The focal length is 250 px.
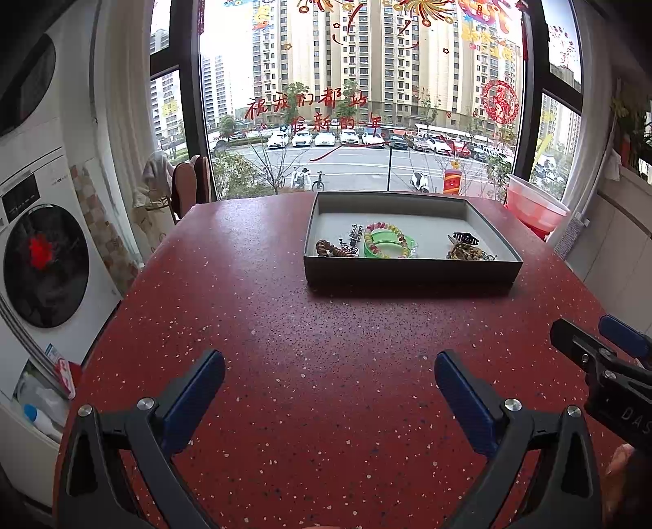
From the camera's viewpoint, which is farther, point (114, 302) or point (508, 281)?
point (114, 302)

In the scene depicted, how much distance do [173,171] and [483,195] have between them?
1.57m

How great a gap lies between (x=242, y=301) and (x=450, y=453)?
0.835ft

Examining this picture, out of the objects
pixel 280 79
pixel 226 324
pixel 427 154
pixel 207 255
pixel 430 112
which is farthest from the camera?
pixel 427 154

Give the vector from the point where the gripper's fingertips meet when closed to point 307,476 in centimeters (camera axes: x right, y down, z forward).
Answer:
(-1.4, 10.3, 0.4)

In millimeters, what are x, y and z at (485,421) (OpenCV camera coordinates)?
(51, 47, 61)

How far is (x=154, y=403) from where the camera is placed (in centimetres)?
6.3

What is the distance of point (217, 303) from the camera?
27.0cm

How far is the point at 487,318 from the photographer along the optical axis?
0.24m

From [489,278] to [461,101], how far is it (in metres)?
1.14

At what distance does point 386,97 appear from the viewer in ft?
3.01

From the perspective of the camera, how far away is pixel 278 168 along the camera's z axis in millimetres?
1161

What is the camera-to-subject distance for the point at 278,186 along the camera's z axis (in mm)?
1228

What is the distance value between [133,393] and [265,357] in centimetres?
14.6

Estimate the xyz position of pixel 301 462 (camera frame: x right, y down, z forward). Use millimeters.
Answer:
(-19, 131, 143)

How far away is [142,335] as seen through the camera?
0.23 meters

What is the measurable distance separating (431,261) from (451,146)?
112.9 centimetres

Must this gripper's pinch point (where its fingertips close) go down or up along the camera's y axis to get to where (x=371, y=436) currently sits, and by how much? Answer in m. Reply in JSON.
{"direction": "down", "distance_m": 0.082}

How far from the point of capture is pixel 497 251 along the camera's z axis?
1.083ft

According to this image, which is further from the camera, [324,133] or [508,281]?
[324,133]

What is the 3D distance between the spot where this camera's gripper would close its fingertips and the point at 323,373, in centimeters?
8.7

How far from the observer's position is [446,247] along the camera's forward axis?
0.35 metres

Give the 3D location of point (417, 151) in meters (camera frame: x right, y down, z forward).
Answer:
(0.440, -0.629, 1.074)

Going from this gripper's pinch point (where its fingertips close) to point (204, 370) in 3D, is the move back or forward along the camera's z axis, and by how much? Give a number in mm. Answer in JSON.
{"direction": "back", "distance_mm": 40}

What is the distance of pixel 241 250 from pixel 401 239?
23.1 centimetres

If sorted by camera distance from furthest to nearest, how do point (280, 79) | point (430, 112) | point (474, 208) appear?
point (430, 112) → point (280, 79) → point (474, 208)

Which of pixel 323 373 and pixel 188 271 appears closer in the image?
pixel 323 373
